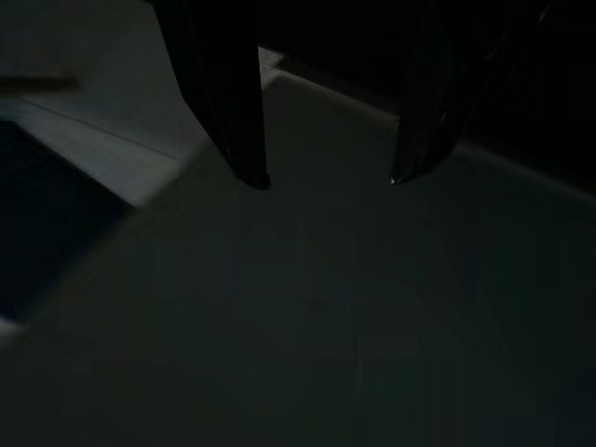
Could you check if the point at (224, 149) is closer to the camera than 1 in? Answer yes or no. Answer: No.
